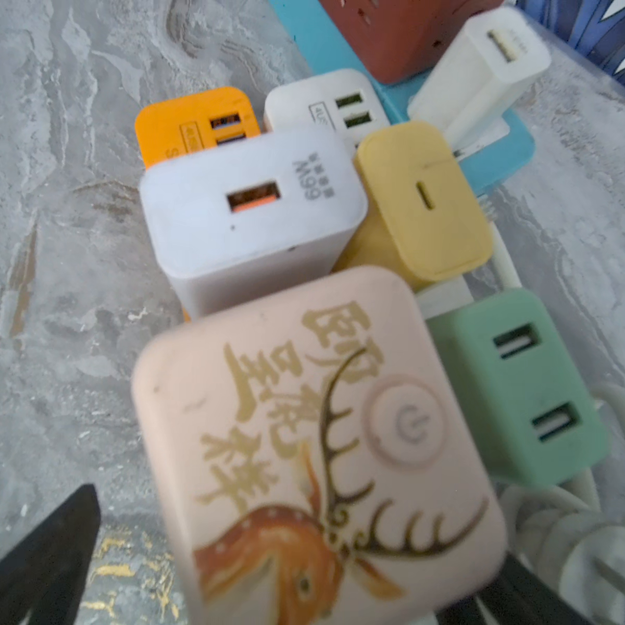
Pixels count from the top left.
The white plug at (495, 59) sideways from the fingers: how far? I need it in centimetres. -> 7.6 centimetres right
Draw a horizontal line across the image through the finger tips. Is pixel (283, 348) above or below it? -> above
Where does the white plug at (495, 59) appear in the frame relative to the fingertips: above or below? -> above
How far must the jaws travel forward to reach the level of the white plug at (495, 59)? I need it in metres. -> 0.075 metres
